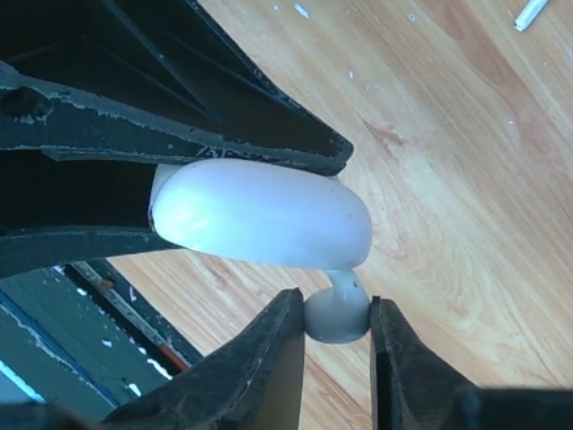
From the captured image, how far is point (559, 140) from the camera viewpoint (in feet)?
0.856

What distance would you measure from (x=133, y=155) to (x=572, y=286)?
0.248 meters

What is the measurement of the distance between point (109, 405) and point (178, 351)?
0.076m

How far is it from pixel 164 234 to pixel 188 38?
0.207 ft

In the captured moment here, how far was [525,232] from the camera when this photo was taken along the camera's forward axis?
285 mm

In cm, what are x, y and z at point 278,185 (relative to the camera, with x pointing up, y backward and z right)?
(0.6, -12.7, -0.1)

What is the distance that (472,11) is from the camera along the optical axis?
0.828 feet

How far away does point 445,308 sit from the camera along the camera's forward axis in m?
0.320

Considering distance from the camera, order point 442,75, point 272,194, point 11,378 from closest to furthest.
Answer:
point 272,194 → point 442,75 → point 11,378

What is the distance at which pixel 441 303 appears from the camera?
0.319m

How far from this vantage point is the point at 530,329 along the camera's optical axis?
1.006 ft

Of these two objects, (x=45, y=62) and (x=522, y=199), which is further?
(x=522, y=199)

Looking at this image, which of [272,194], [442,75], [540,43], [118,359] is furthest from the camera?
[118,359]

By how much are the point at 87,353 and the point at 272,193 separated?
359 mm

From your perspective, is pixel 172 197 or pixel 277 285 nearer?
pixel 172 197

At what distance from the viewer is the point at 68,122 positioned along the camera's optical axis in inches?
5.07

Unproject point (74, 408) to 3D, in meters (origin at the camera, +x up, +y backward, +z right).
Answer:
(-0.154, -0.465, -0.167)

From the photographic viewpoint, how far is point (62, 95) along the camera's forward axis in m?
0.125

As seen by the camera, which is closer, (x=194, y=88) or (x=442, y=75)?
(x=194, y=88)

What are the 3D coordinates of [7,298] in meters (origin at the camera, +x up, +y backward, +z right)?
(-0.061, -0.436, -0.201)

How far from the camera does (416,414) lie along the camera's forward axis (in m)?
0.067

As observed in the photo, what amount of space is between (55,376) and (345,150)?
383mm

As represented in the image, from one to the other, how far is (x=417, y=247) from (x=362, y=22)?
0.123 metres
